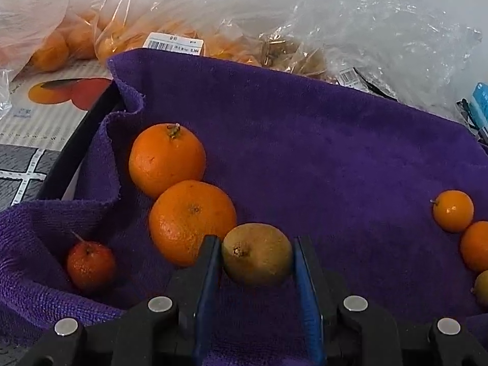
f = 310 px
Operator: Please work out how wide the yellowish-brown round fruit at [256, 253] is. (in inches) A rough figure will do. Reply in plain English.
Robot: Measured across, the yellowish-brown round fruit at [256, 253] comes to 1 in.
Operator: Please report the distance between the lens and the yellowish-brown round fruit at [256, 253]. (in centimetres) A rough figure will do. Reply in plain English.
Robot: From the lens, the yellowish-brown round fruit at [256, 253] is about 11 cm away.
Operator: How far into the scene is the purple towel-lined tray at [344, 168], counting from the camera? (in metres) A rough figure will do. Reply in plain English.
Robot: Measured from the camera, the purple towel-lined tray at [344, 168] is 0.23 m away.
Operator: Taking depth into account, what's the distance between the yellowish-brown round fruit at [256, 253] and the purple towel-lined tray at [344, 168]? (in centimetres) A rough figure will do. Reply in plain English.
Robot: Measured point to point, the yellowish-brown round fruit at [256, 253] and the purple towel-lined tray at [344, 168] are 14 cm apart.
